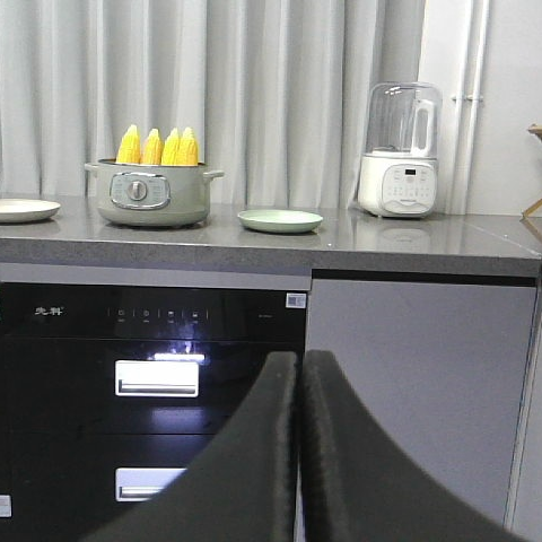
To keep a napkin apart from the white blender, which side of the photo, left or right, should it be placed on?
Left
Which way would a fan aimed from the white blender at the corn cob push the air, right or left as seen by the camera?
Left
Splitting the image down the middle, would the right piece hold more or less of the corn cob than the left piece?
Less
